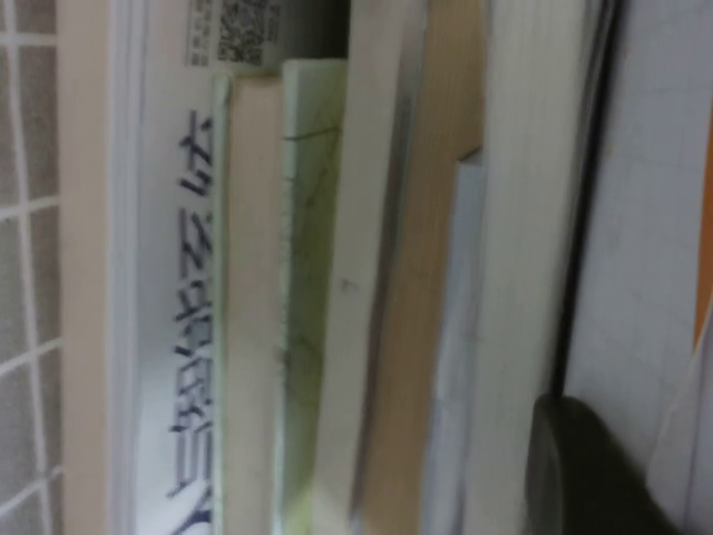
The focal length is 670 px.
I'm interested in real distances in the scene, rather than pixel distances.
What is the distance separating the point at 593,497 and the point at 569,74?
7.4 cm

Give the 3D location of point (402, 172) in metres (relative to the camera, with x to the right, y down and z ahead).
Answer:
(0.013, -0.027, 0.176)

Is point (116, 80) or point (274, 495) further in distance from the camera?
point (274, 495)

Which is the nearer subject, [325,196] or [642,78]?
[642,78]

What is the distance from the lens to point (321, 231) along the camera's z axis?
17.3cm

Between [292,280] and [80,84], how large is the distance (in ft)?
0.223

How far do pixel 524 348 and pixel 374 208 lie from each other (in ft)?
0.206

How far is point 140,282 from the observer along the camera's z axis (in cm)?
14.6

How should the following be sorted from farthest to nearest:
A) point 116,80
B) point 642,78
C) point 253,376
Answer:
point 253,376 → point 116,80 → point 642,78

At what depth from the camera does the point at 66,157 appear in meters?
0.170

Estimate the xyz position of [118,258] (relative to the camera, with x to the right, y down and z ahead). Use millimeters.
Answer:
(-50, -4, 145)

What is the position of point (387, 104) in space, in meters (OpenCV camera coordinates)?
(0.009, -0.043, 0.168)

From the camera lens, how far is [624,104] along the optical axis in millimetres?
108

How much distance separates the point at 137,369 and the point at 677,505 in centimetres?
10.9

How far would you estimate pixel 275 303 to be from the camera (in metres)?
0.166

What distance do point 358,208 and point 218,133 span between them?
4.1 cm

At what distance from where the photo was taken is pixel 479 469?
13.9 cm

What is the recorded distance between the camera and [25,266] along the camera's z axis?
0.556 ft

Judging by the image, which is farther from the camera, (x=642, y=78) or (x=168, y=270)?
(x=168, y=270)

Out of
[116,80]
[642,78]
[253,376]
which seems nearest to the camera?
[642,78]

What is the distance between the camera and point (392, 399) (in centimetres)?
19.0

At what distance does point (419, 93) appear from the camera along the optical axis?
0.171 m
